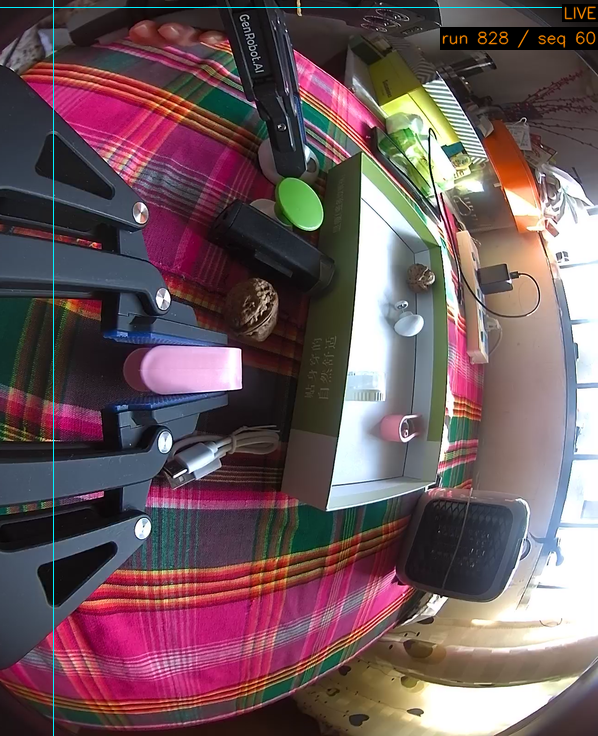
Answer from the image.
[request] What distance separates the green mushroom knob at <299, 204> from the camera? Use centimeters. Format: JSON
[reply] {"value_cm": 13.1}
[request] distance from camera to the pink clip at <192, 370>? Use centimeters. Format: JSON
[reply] {"value_cm": 10.2}
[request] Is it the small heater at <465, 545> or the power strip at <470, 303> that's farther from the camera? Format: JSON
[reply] {"value": "power strip"}
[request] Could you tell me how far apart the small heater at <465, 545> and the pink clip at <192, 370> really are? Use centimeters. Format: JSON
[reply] {"value_cm": 27.7}
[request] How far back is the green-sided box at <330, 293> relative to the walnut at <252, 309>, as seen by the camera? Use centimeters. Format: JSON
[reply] {"value_cm": 3.4}
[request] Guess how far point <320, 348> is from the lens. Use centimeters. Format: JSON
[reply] {"value_cm": 15.0}
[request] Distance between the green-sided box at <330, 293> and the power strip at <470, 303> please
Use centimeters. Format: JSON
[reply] {"value_cm": 38.3}
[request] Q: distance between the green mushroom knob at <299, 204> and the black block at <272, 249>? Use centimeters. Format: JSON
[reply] {"value_cm": 3.3}
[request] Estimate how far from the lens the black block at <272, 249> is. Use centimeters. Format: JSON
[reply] {"value_cm": 12.5}
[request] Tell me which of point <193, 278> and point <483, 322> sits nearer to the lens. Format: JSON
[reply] {"value": "point <193, 278>"}
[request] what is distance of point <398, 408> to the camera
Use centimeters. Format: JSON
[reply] {"value_cm": 22.8}
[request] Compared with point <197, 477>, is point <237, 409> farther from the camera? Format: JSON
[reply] {"value": true}
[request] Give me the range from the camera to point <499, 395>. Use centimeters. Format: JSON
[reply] {"value_cm": 46.0}
